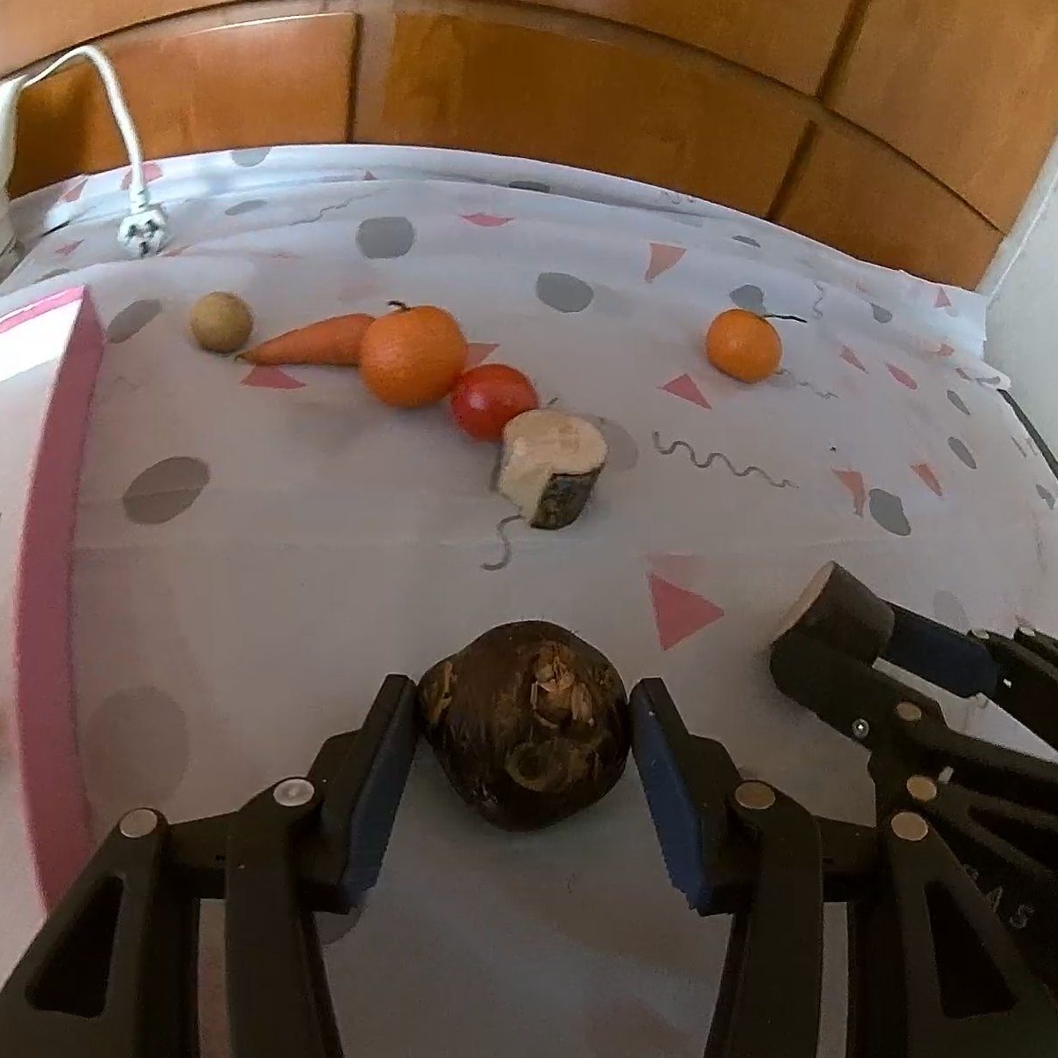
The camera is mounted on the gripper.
Query: Would the dark brown root vegetable go between two walls 0.07 m apart?
Result: yes
Query: Compare the depth of the carrot and the dark brown root vegetable. Which is farther?
Result: the carrot
Query: How far from the dark brown root vegetable @ (x=531, y=725) is the small round brownish fruit @ (x=220, y=319) (m)?
Result: 0.189 m
Query: When you look at this photo, can you tell me which of the two, the pink-edged box or the tomato, is positioned farther away from the camera that took it?
Result: the tomato
